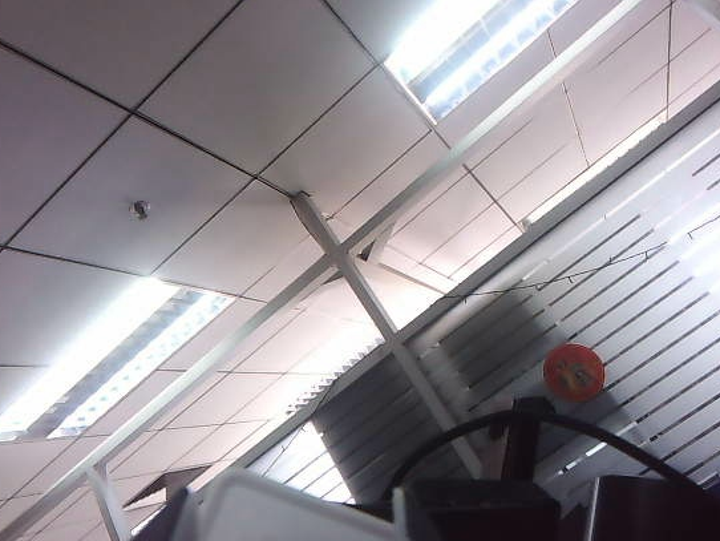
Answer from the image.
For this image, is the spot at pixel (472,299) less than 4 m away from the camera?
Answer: Yep.
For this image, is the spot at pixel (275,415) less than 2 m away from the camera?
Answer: Nope.
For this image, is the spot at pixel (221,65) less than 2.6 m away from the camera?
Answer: Yep.
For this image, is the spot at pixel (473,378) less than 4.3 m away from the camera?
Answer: Yep.
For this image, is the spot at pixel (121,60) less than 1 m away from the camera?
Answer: Nope.
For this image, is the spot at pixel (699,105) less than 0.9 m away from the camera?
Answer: Nope.
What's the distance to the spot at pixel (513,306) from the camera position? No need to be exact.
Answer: 1.9 m from the camera.
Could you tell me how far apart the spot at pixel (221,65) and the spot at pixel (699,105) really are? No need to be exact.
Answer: approx 1.4 m
